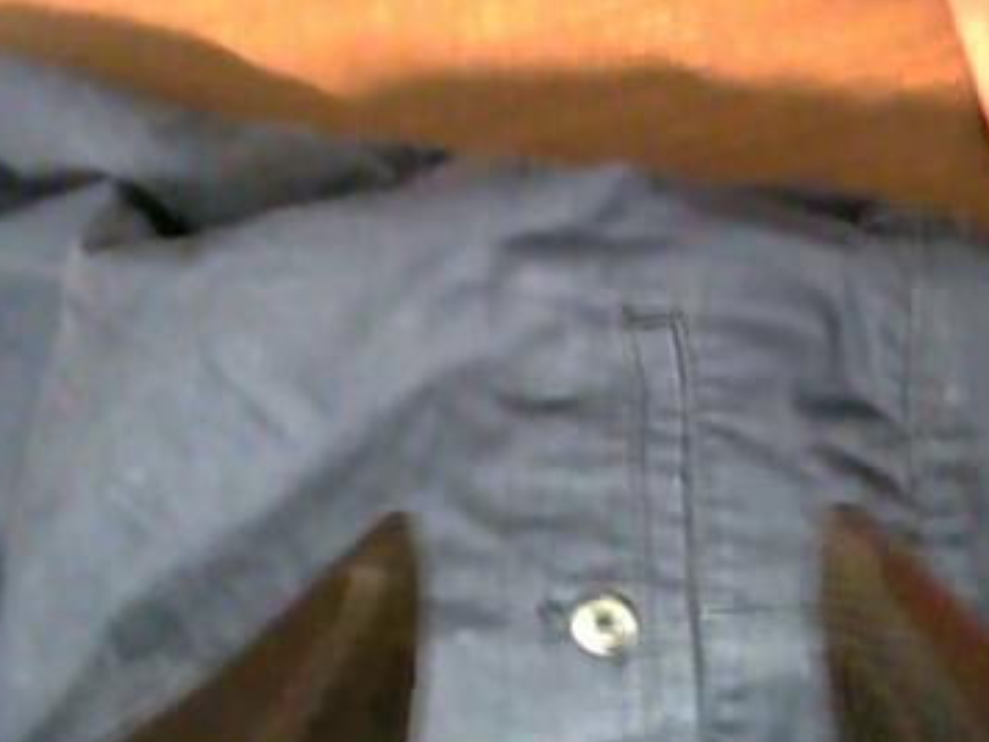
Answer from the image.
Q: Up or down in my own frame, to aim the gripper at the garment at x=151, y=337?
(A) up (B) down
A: (B)
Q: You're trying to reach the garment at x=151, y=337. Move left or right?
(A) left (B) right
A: (A)
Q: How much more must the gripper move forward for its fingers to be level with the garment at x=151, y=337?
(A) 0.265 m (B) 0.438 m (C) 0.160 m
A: (C)
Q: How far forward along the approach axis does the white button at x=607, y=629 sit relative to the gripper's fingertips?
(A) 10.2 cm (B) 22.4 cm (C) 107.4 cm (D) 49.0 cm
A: (A)
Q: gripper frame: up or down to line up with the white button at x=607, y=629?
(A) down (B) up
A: (A)
